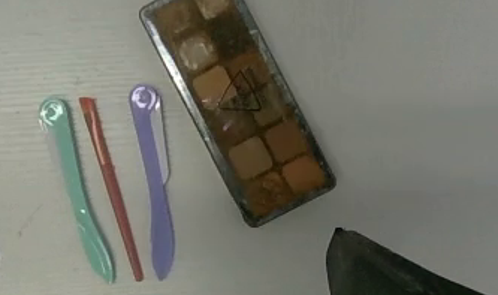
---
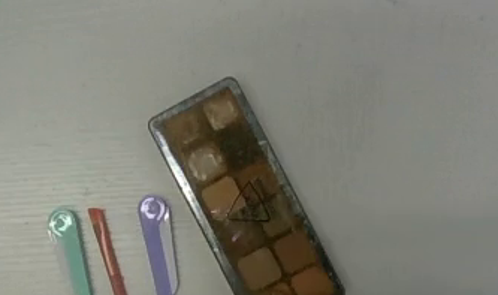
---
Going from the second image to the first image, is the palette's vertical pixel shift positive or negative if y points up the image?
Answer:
Positive.
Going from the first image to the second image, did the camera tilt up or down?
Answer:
Up.
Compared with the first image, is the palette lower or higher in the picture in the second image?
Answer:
Lower.
